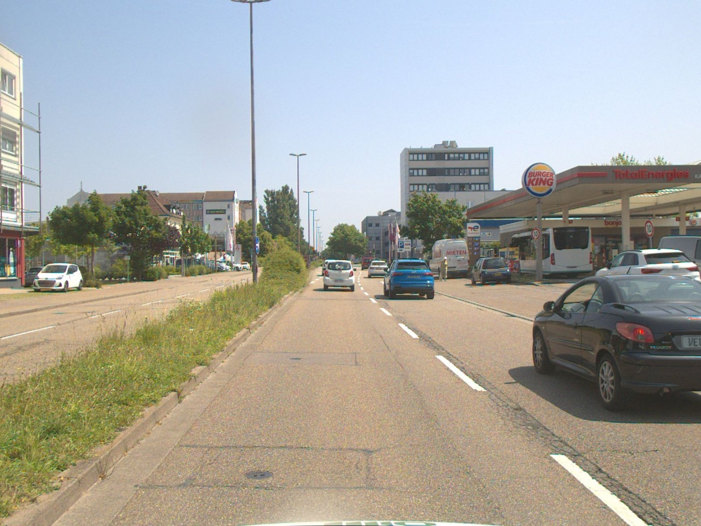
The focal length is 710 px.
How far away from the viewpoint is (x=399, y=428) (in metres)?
6.70

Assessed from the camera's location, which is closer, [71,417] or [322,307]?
[71,417]

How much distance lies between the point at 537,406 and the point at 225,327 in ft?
23.9

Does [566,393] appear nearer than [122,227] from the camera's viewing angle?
Yes

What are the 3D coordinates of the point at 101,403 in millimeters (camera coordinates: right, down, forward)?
(-2320, 1246, 6569)

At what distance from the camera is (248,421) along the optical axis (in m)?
6.83

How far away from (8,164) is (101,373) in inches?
1615

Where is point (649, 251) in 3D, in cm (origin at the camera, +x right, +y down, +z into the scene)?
(895, -33, 2124)

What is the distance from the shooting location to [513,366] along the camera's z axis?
35.3 feet

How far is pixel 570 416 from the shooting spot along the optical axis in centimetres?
721

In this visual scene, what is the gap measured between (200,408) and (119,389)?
0.89 metres

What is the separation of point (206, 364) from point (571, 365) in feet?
15.4

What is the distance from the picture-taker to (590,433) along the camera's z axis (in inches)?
263

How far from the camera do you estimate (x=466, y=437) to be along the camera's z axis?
21.3 feet

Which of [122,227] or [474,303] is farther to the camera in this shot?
[122,227]

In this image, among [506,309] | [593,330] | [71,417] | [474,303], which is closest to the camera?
[71,417]

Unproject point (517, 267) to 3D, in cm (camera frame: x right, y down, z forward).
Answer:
(1087, 29, 4629)

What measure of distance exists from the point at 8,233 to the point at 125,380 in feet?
134

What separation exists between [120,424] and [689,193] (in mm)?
50776

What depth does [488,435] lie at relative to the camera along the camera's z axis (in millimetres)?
6493

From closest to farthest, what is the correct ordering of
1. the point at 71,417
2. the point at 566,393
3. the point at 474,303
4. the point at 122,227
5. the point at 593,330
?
the point at 71,417
the point at 593,330
the point at 566,393
the point at 474,303
the point at 122,227

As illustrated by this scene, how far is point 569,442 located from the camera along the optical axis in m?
6.30

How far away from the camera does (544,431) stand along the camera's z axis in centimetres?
661
